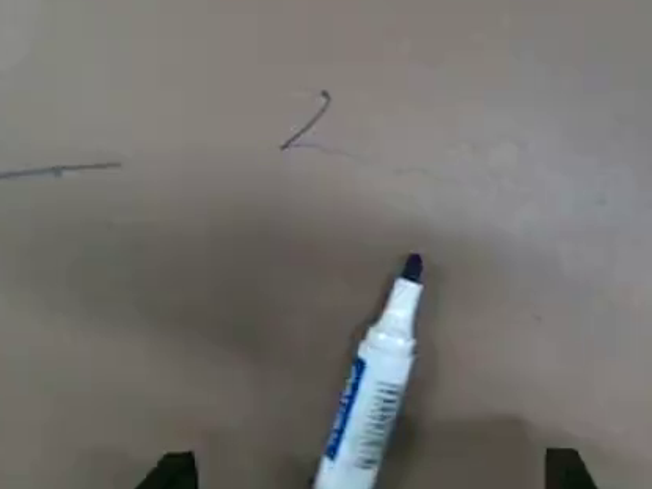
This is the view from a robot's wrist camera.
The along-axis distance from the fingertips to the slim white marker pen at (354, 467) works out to 0.6cm.
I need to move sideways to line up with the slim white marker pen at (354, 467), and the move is 0.6cm to the left.
